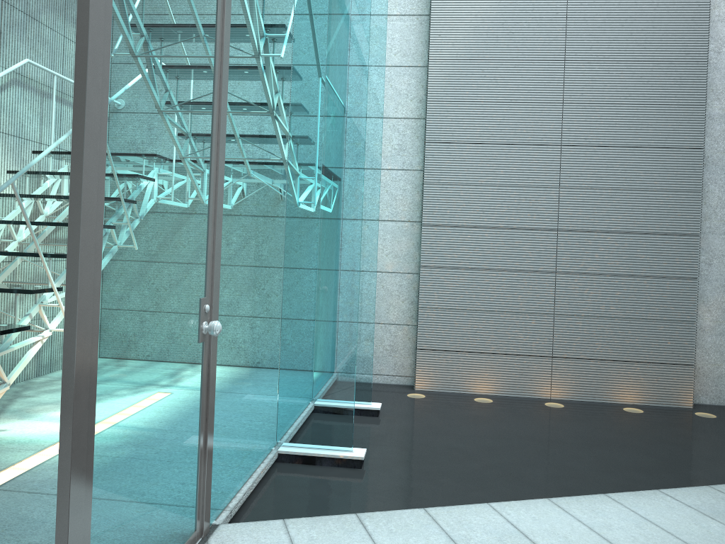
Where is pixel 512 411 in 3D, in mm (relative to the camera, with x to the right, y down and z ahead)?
(1008, 1078, 4205)

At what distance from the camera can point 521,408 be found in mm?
4293

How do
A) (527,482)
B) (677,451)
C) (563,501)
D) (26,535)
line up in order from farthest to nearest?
(677,451) → (527,482) → (563,501) → (26,535)

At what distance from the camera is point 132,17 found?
1482 millimetres

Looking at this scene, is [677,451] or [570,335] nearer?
[677,451]

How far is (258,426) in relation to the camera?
8.97ft

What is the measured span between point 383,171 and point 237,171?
8.89 feet

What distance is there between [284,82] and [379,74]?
118 centimetres

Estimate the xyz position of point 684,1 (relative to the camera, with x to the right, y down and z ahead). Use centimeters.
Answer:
(231, -179, 450)

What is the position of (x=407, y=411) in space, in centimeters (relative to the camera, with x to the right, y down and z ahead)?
(29, 105, 409)

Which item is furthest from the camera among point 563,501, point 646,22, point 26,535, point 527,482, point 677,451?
point 646,22

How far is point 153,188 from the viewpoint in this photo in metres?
1.63

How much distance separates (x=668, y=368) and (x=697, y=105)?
189 cm

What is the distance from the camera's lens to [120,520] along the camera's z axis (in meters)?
1.53

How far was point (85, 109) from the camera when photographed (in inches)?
50.4

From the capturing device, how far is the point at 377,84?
13.0ft

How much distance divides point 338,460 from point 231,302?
3.69 feet

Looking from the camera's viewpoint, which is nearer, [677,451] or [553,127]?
[677,451]

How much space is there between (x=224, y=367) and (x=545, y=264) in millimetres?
3001

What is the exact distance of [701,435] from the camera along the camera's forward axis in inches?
150

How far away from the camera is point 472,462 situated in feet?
10.3

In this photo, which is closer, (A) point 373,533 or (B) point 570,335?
(A) point 373,533

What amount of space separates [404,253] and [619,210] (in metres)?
1.61
